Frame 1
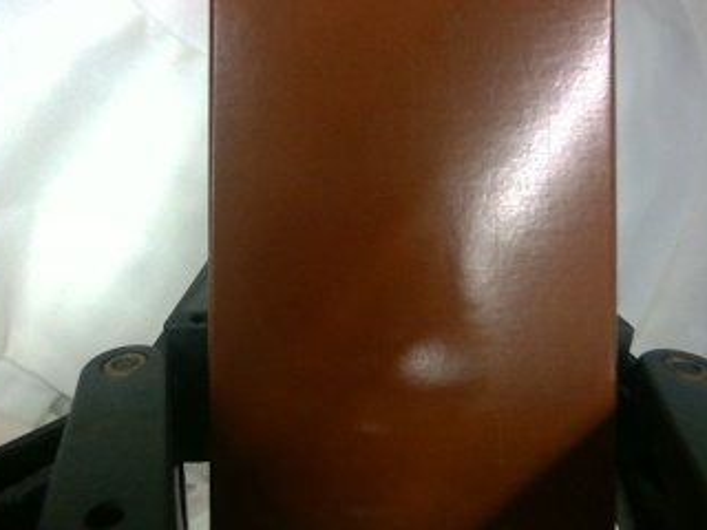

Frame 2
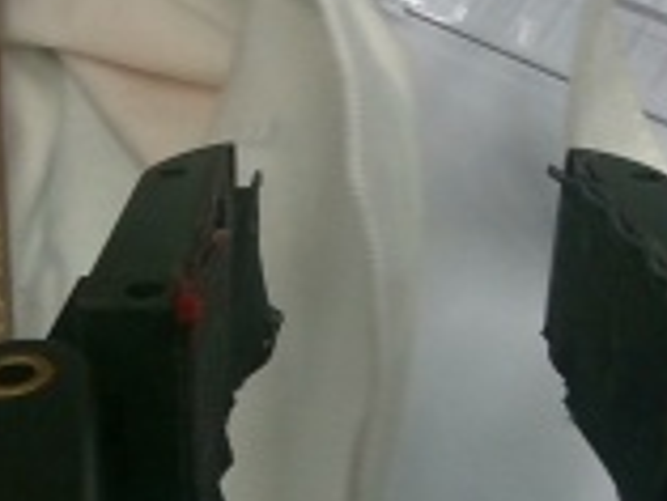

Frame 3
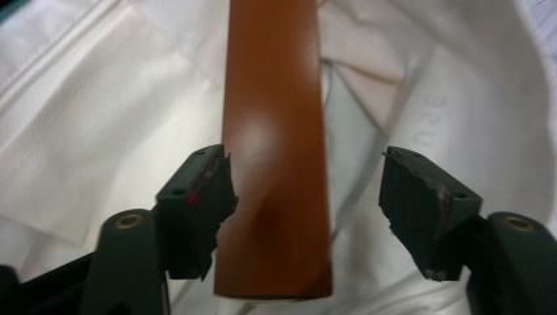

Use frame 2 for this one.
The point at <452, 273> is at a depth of 215 millimetres.
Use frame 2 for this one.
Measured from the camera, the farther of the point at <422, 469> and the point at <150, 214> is the point at <422, 469>.
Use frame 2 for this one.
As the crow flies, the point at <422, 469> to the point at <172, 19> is 124 millimetres.
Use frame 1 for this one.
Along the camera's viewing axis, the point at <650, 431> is 68 millimetres out.
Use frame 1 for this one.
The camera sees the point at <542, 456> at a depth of 70 millimetres.
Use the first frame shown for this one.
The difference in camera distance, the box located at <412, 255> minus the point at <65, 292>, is -131 millimetres.
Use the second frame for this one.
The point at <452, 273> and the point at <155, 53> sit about 91 millimetres from each other.
